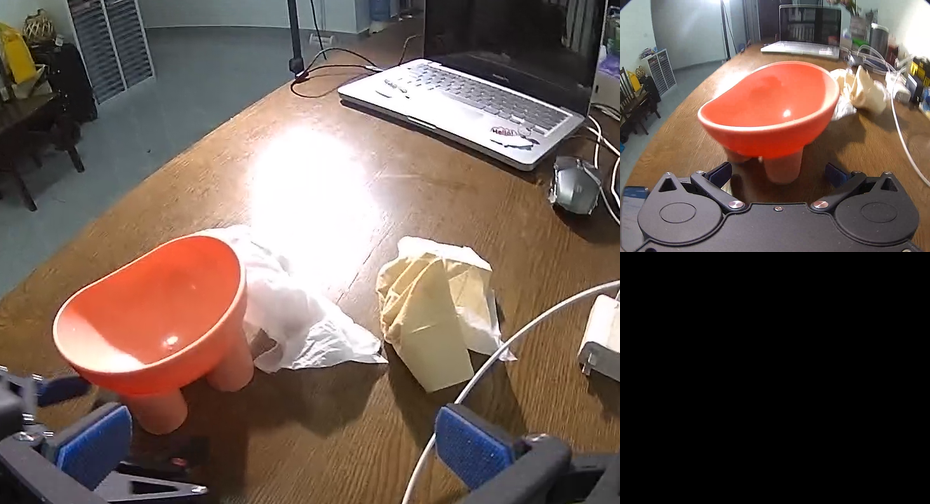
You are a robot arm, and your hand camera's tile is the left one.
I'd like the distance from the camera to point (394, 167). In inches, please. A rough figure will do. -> approx. 21 in
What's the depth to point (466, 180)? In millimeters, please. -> approx. 497 mm
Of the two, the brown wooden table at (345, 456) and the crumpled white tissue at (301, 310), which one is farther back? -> the crumpled white tissue
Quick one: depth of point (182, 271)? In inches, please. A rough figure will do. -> approx. 13 in
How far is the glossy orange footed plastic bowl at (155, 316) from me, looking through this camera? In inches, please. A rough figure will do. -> approx. 13 in
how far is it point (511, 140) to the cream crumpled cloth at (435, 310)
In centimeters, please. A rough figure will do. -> approx. 33 cm
